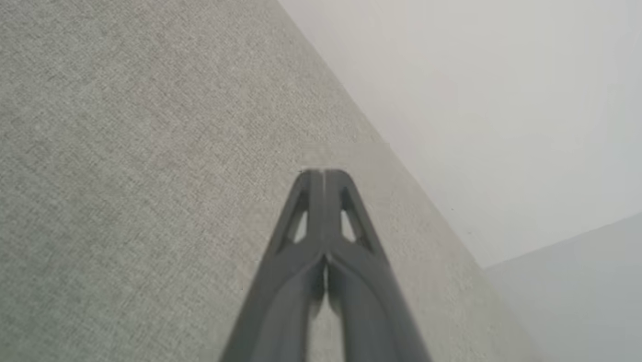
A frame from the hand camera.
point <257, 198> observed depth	9.5 inches
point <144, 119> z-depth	8.0 inches
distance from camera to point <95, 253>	6.5 inches
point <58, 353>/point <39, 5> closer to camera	Point <58, 353>
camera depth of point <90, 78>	7.4 inches
